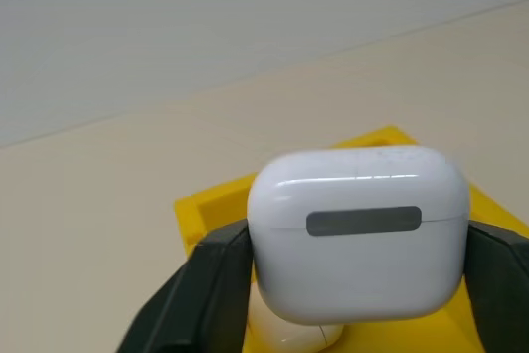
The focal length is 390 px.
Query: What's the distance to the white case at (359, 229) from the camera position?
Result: The white case at (359, 229) sits about 8.8 cm away.
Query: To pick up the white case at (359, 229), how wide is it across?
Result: I'd put it at 4.9 cm.
